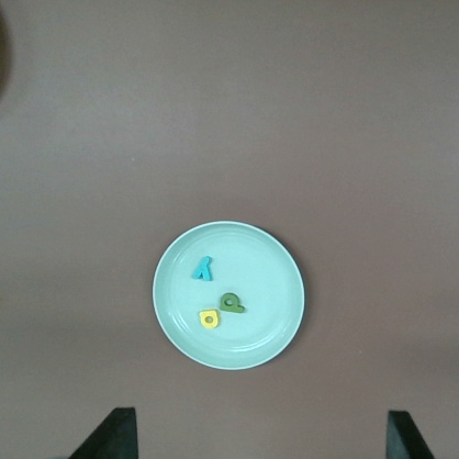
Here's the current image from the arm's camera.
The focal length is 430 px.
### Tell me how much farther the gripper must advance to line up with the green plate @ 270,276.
The approach depth from the fingertips to the green plate @ 270,276 is about 40.2 cm.

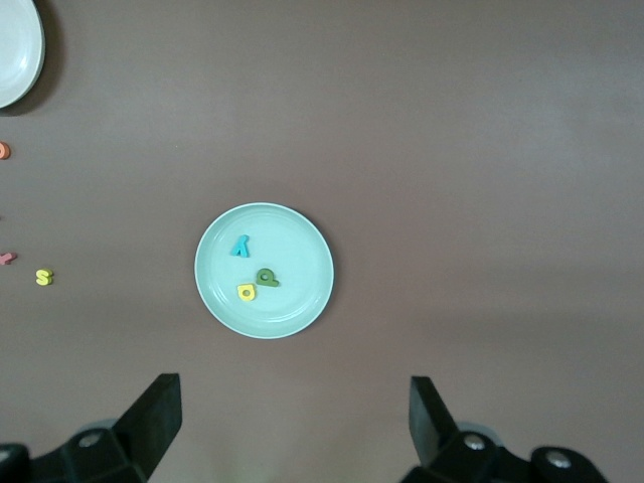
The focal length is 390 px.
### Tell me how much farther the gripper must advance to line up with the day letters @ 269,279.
The approach depth from the fingertips to the day letters @ 269,279 is about 40.3 cm.

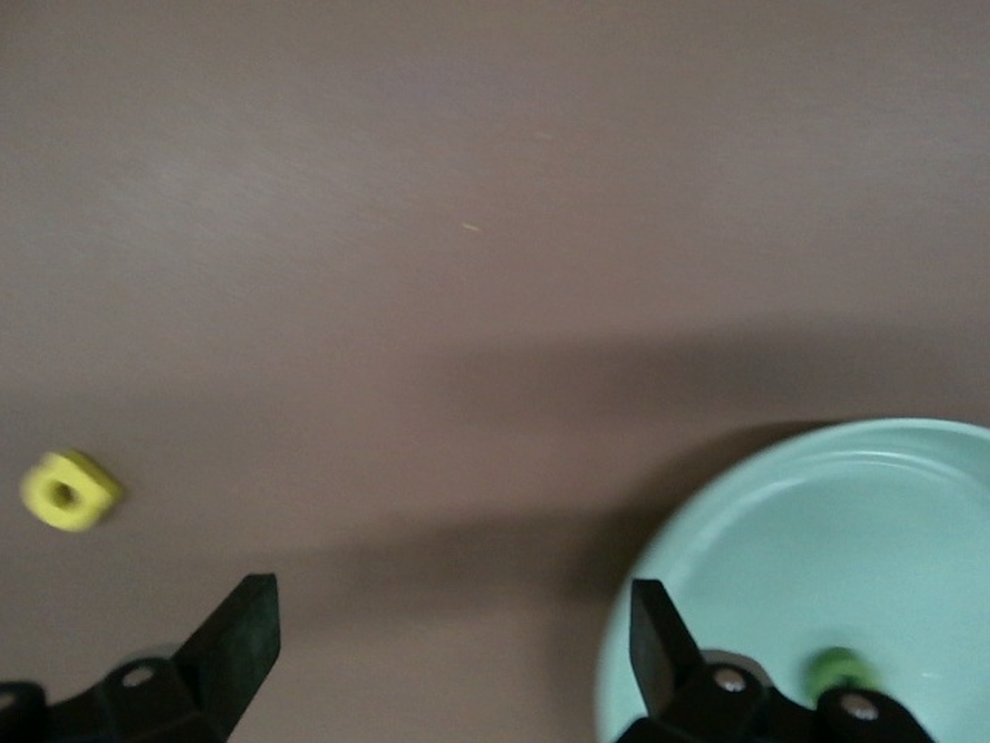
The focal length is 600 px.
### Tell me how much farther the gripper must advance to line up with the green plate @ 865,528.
The approach depth from the fingertips to the green plate @ 865,528 is about 6.0 cm.

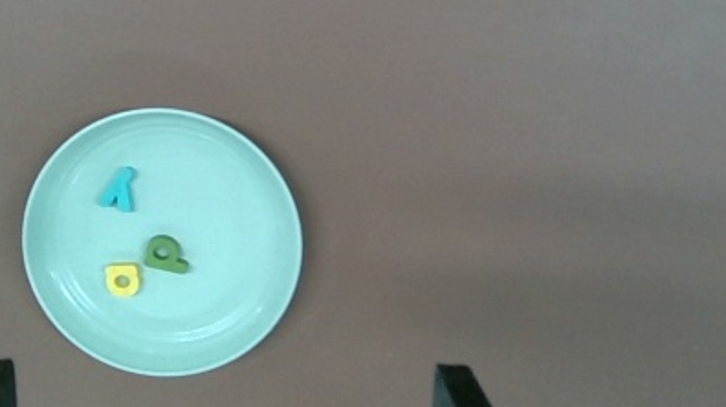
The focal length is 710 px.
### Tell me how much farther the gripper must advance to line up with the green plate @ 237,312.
The approach depth from the fingertips to the green plate @ 237,312 is about 35.1 cm.

